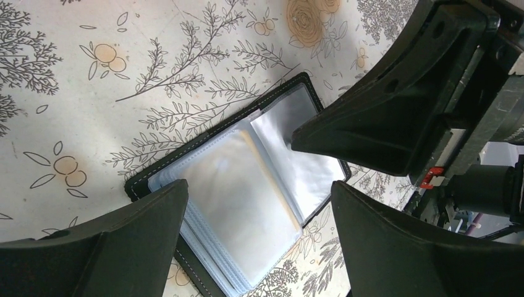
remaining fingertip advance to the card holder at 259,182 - 1.7cm
